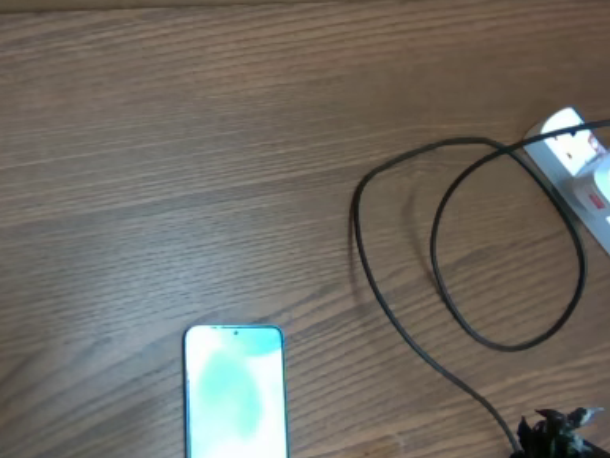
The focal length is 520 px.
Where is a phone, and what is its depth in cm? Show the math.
Location: (234, 354)
Edges: (188, 440), (287, 438)
Apparent span = sqrt((287 - 188)^2 + (440 - 438)^2) = 99 px
True span: about 7.4 cm
Depth = focal length * true span / apparent span = 520 * 7.4 / 99 = 38.9 cm
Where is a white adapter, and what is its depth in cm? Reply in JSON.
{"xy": [596, 180], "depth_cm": 46.0}
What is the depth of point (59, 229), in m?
0.368
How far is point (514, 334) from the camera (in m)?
0.467
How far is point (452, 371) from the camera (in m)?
0.442
